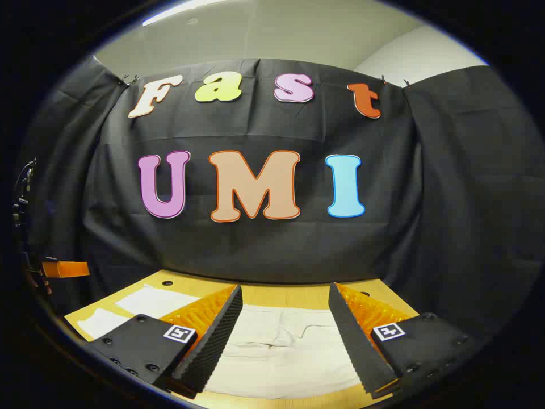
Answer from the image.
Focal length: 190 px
Query: The table at (285, 296) and the black wall at (261, 250): which is further from the camera?
Result: black wall
Query: quick check: pixel (233, 230) or pixel (261, 301) closer to cam?
Result: pixel (261, 301)
Query: Distance of pixel (181, 261) from camera < 17 in? Return a boolean.
Result: false
